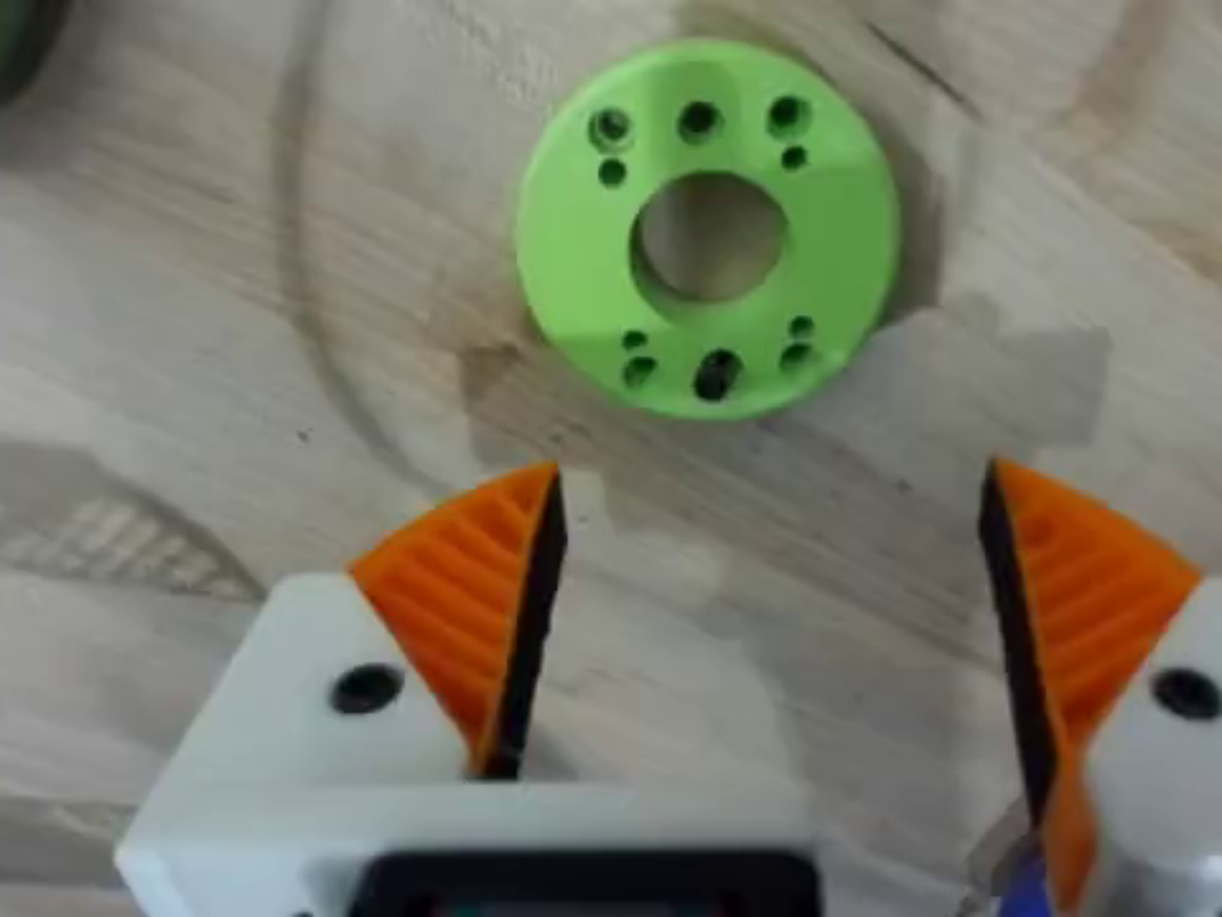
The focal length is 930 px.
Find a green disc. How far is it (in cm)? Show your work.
Position in the image: (709, 105)
Edge pixels: (574, 97), (842, 365)
Size in the image = sqrt((842 - 574)^2 + (365 - 97)^2) = 379 px
Real size ≈ 8.6 cm
Distance from the camera = focal length * real size / size in the image = 930 * 8.6 / 379 = 21.1 cm
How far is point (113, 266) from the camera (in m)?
0.224
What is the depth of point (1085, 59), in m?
0.219
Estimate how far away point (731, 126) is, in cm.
20.0
